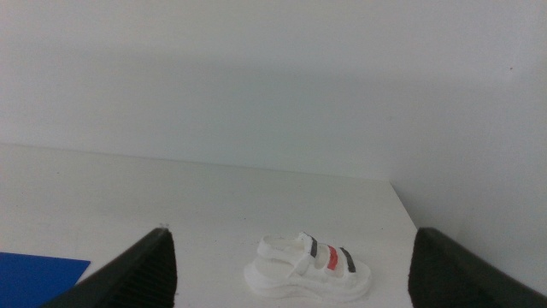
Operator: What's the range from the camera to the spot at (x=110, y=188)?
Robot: 54.1 cm, roughly.
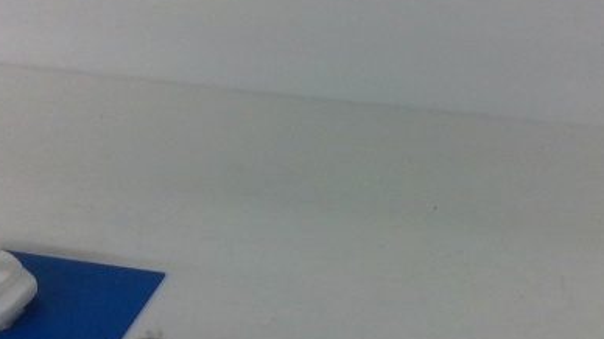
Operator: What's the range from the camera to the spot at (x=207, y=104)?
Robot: 63.5 cm, roughly.
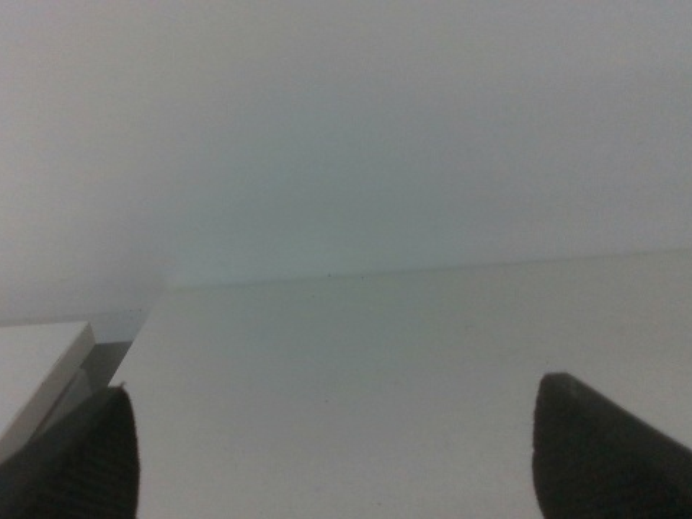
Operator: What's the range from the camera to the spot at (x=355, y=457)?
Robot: 41.2 cm, roughly.
